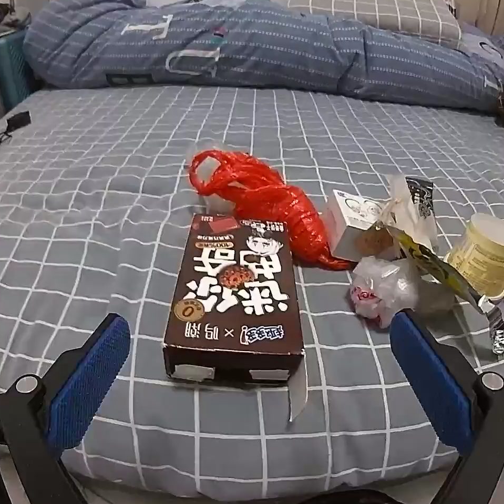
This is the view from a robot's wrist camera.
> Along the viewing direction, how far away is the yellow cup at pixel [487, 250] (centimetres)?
25.7
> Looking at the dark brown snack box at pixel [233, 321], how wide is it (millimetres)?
89
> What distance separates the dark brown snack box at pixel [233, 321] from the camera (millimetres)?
212
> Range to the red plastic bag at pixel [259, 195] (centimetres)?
32.7
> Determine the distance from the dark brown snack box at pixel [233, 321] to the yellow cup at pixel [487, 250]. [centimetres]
24.7
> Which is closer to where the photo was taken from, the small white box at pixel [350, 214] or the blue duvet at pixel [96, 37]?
small white box
